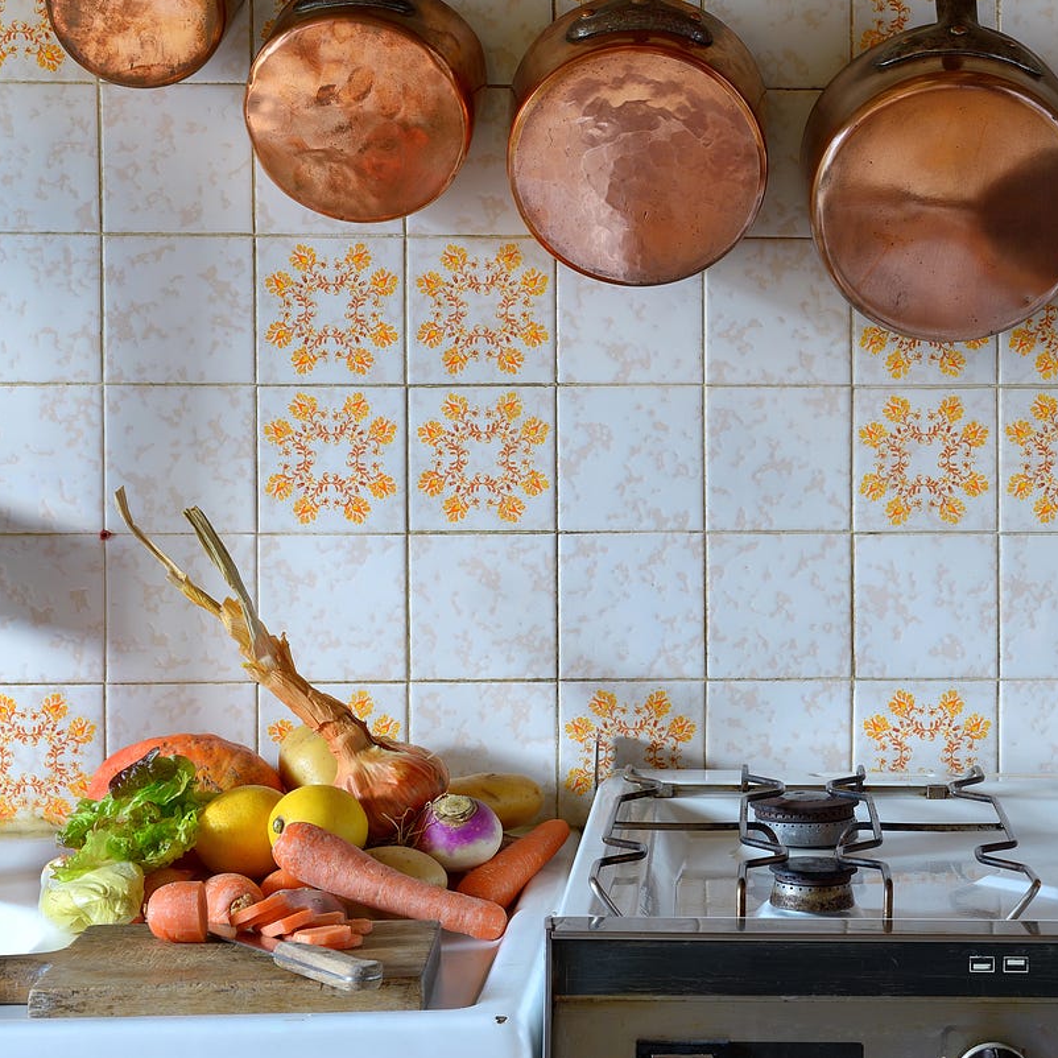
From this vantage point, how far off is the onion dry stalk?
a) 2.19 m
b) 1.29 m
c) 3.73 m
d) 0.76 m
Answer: b)
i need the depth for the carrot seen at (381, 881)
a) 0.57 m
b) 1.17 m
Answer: b)
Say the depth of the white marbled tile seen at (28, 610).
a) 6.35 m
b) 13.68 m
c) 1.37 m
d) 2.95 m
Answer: c)
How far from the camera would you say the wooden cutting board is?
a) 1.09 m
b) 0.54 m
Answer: a)
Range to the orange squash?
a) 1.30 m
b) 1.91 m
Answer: a)
